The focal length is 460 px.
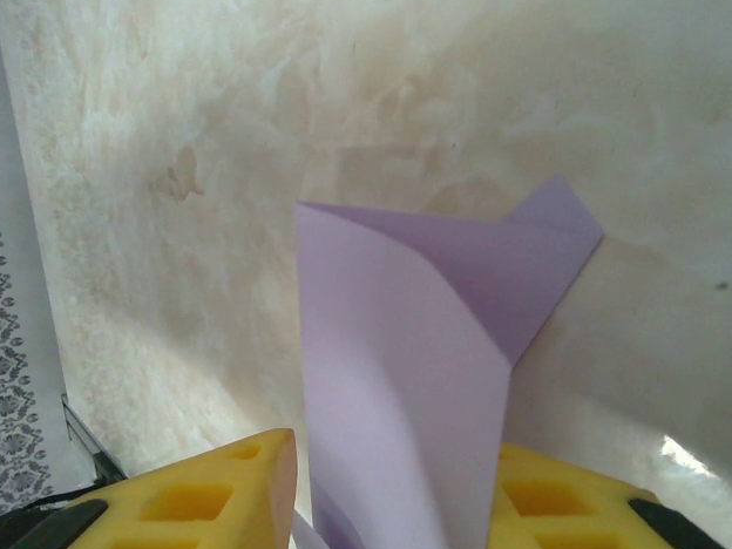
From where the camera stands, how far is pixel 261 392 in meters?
0.224

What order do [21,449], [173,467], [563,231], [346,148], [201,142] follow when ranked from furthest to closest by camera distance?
[21,449]
[201,142]
[346,148]
[563,231]
[173,467]

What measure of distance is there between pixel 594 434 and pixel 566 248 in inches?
1.75

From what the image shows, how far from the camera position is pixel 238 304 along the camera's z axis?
8.90 inches

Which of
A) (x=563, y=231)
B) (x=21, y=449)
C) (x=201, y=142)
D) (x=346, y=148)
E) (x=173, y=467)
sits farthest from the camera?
(x=21, y=449)

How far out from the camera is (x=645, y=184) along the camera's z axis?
91mm

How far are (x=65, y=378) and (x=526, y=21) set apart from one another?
735 millimetres

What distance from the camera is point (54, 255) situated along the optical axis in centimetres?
55.5

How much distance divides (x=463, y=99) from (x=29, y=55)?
54.3 centimetres

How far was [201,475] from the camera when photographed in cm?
7.1

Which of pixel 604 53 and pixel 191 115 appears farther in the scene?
pixel 191 115

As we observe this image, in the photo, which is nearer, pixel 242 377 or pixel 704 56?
pixel 704 56

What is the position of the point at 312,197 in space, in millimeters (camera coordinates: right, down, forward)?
(-20, -28, 169)

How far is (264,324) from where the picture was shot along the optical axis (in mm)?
210

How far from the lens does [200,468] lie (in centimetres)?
7.3

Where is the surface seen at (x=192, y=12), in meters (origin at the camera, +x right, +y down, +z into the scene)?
(-0.080, -0.121, 0.212)

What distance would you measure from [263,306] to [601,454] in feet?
0.479

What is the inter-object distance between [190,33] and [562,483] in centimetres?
23.5

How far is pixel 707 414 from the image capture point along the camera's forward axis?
8.9 cm

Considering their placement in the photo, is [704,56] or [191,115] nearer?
[704,56]

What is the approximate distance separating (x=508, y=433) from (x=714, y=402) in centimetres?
5.0

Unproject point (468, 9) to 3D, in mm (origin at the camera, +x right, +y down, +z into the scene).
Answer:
(25, -65, 113)

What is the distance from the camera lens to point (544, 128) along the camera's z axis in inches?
4.09
